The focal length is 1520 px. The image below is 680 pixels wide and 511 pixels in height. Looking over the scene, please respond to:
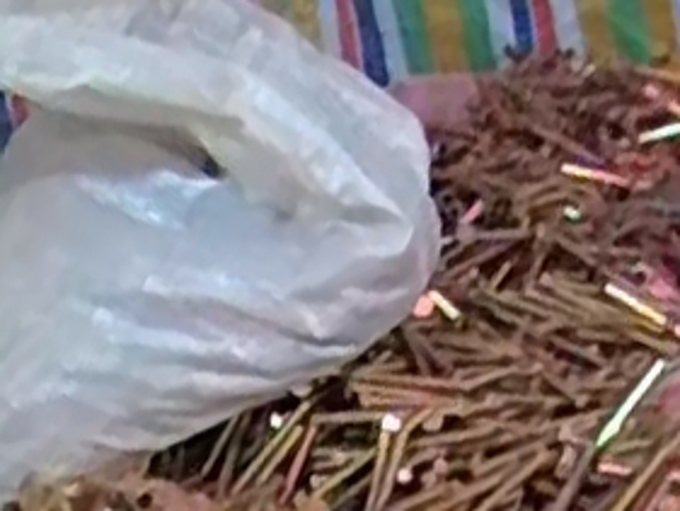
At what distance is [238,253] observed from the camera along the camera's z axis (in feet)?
3.065

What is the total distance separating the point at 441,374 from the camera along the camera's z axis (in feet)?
3.467

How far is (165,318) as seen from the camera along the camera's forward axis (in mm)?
916

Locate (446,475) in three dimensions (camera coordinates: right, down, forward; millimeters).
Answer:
(68, 139, 973)

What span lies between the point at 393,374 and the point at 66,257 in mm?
238

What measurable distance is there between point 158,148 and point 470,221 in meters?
0.376

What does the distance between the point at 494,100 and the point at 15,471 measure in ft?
2.332

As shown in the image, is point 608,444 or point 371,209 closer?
point 371,209

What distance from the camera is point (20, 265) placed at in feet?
3.127

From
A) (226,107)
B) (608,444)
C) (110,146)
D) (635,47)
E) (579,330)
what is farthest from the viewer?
(635,47)

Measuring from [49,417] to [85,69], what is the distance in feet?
0.758

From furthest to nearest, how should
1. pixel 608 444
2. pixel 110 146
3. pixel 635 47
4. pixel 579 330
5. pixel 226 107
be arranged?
pixel 635 47 → pixel 579 330 → pixel 608 444 → pixel 110 146 → pixel 226 107

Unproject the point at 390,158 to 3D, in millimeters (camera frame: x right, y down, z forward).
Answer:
(37, -70, 1097)

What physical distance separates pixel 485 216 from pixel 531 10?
546 millimetres

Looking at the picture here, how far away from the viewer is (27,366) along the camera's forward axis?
940mm

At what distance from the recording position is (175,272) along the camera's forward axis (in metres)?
0.917

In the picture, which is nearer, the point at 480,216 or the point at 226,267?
the point at 226,267

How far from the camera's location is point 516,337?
1.161 meters

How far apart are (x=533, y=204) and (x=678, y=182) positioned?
0.165 metres

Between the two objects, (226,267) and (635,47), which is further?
(635,47)

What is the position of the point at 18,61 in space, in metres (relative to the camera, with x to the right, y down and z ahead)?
(-0.177, -0.106, 0.831)

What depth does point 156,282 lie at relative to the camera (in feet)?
3.008

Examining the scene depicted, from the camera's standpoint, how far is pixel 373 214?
884 millimetres
